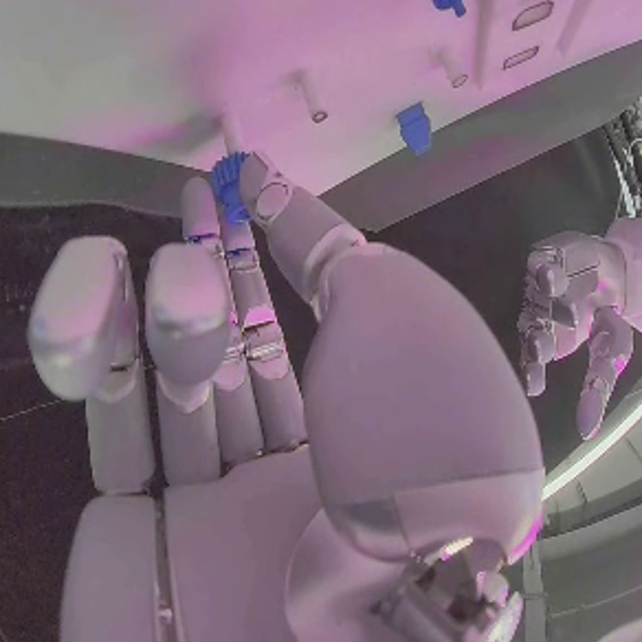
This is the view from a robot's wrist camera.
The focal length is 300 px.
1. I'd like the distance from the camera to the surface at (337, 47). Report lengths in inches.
Approx. 4.0 inches.
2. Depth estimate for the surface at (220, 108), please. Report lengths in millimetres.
Approx. 112 millimetres.
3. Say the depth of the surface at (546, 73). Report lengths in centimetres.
Approx. 15.8 centimetres.
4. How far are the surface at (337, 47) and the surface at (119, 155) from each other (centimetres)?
Approx. 10.6 centimetres.
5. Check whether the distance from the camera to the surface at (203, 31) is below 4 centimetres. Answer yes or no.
No.
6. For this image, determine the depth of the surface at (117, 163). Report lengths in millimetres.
Approx. 114 millimetres.
